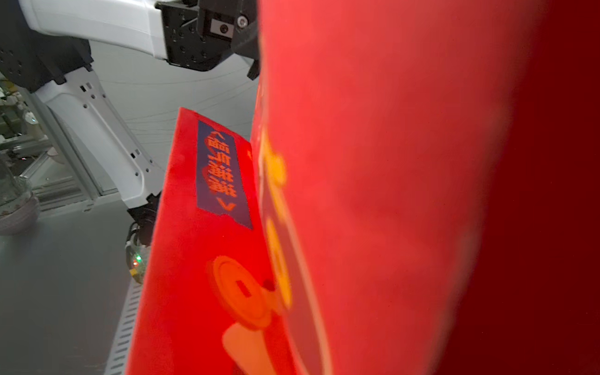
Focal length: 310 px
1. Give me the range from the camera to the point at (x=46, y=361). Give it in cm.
46.7 centimeters
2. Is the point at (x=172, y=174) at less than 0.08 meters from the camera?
no
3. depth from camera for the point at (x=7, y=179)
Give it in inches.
27.5 inches
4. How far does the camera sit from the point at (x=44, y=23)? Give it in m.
0.348 meters
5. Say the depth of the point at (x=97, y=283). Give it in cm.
57.4 centimeters
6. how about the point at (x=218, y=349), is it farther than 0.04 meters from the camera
yes
